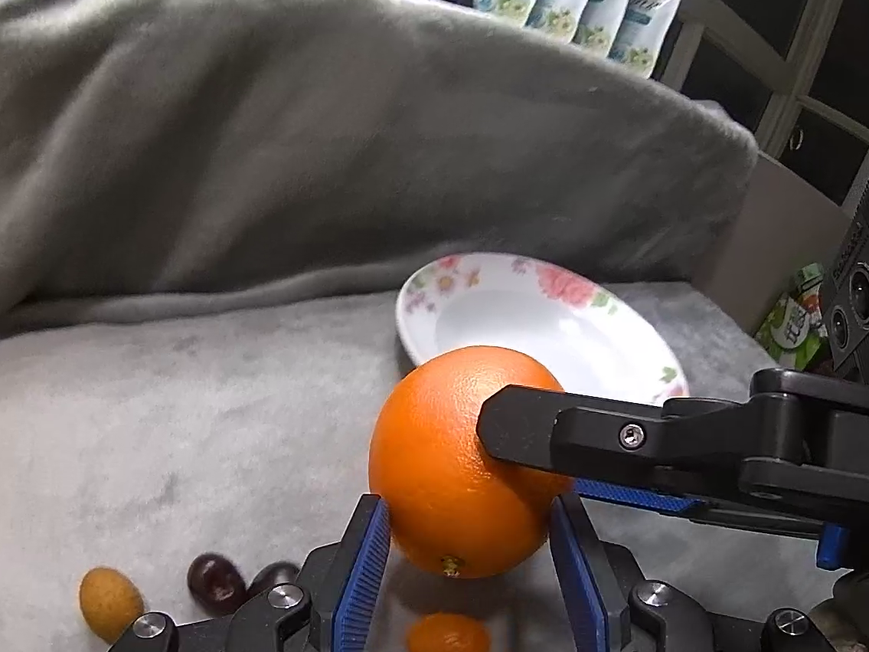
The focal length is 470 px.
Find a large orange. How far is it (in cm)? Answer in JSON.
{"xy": [468, 512], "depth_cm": 11.2}
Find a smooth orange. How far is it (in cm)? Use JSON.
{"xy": [447, 644], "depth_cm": 14.0}
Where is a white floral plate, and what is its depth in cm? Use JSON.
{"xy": [537, 309], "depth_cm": 32.1}
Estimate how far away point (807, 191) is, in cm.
51.6
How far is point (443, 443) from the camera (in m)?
0.118
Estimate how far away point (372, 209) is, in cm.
27.3
